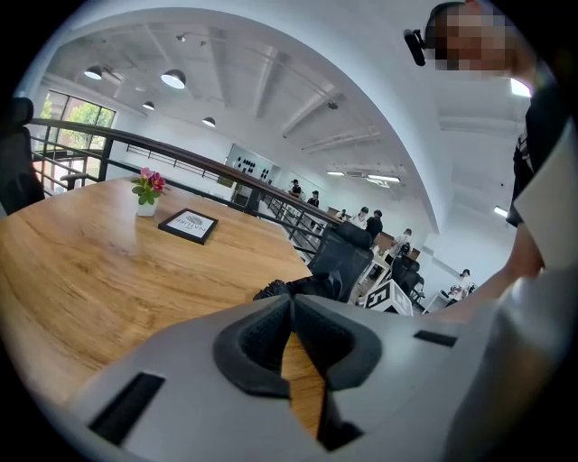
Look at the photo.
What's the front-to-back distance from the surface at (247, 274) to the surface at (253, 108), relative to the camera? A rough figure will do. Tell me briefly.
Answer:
354 cm farther.
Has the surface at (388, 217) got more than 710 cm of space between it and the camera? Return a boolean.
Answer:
false
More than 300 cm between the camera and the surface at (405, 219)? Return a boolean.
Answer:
true
